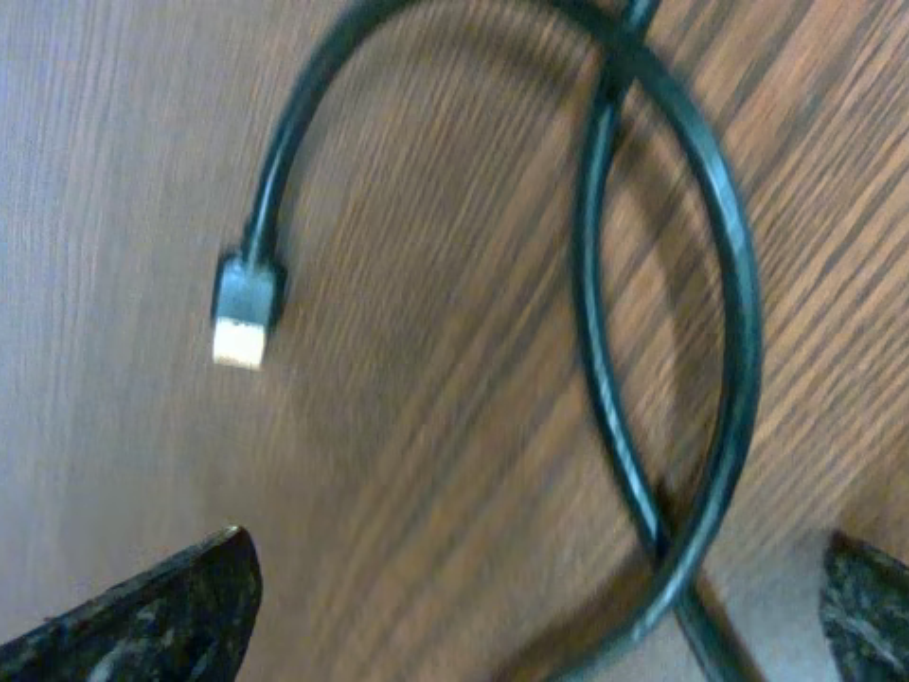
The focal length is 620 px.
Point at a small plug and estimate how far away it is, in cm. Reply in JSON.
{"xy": [247, 294], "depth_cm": 15.4}
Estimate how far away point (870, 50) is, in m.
0.087
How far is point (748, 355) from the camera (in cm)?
9.9
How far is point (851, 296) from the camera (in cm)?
9.4
